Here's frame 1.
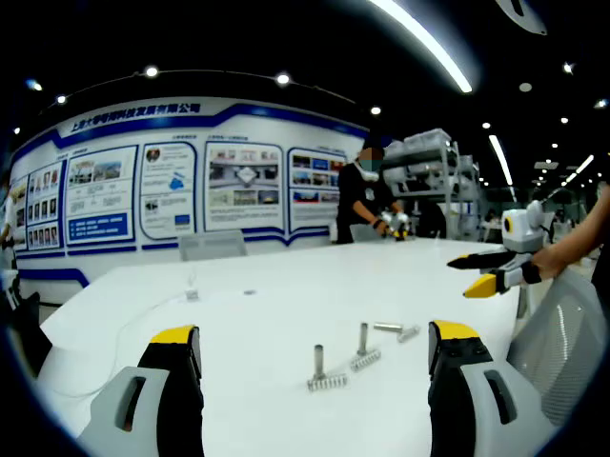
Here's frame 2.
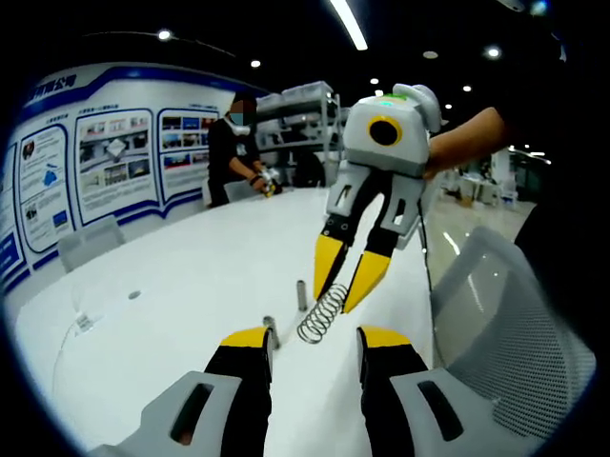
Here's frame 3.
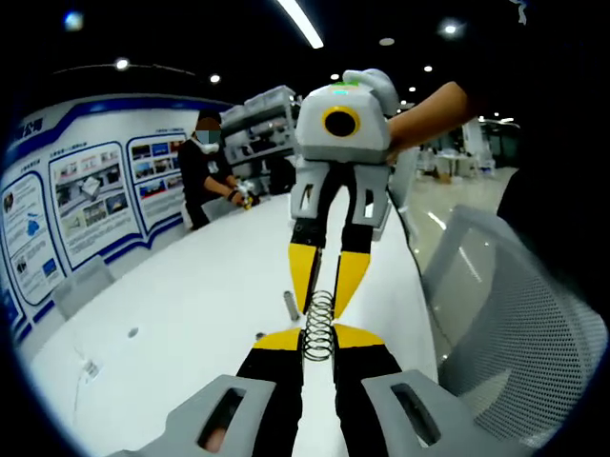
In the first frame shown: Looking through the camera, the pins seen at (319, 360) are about 0.22 metres away.
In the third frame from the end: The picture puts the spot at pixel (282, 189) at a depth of 2.40 metres.
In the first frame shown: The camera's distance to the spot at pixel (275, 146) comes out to 2.30 metres.
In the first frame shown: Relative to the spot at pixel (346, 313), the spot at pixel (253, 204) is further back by 1.81 metres.
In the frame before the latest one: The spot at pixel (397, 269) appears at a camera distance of 0.43 metres.
